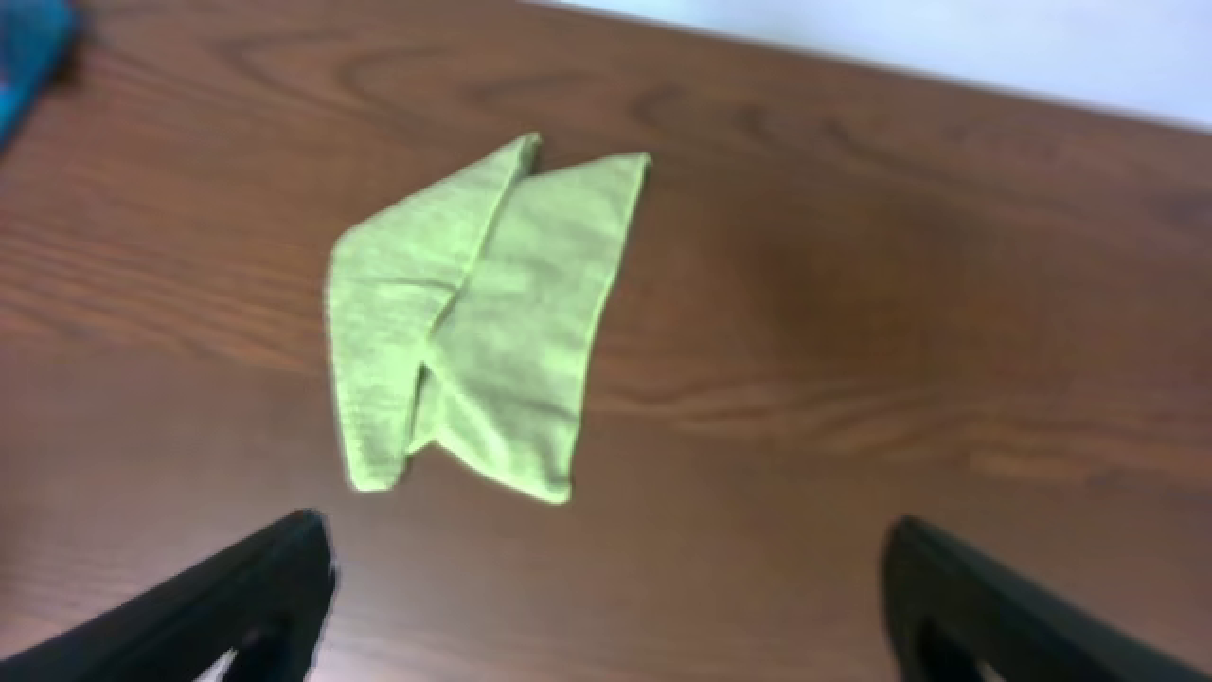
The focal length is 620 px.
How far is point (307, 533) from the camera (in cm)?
8.9
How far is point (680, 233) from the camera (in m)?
0.489
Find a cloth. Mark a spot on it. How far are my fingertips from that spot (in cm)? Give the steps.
Where the fingertips would meet: pixel (599, 564), depth ≈ 9.5 cm
Cloth: pixel (474, 273), depth ≈ 45.0 cm
Ahead = object depth - fingertip depth = 45.0 - 9.5 = 35.5 cm
Right of the fingertips ≈ -9.2 cm
Down from the fingertips ≈ -8.2 cm
Total distance = sqrt(ahead^2 + right^2 + down^2) = sqrt(35.5^2 + (-9.2)^2 + (-8.2)^2) = 37.6 cm
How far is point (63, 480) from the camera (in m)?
0.396
